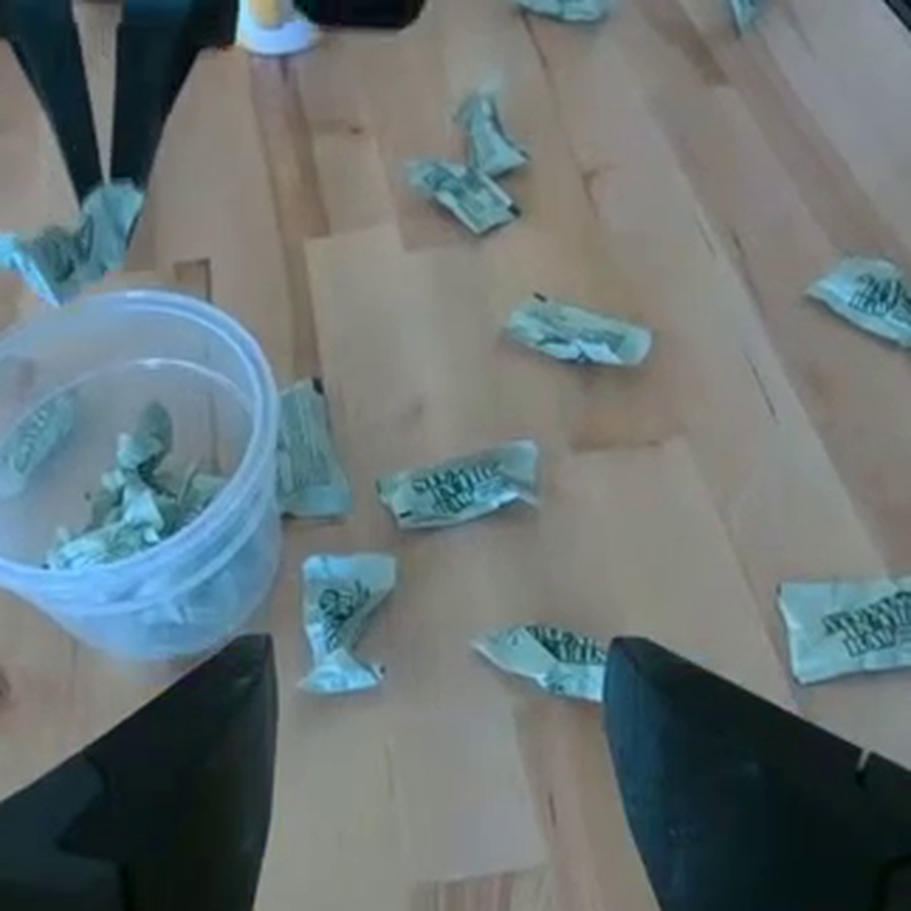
which way do i move the gripper sideways to get away from the translucent white cup at (x=131, y=348)?
Answer:
right
Is the green packet at (x=444, y=494) to the left or right of the translucent white cup at (x=131, y=348) in the image?
Answer:
right
Which vertical direction in the frame gets the green-and-white packet at (x=348, y=582) over to the translucent white cup at (x=131, y=348)?
Answer:
up
Which way across the photo must the translucent white cup at (x=131, y=348) be dragged so that it reaches the small packet at (x=864, y=624)? Answer right or left.
Answer:
right
Using the translucent white cup at (x=131, y=348) as the origin, is the small packet at (x=864, y=624) up or down along the image's vertical axis?
Answer:
down
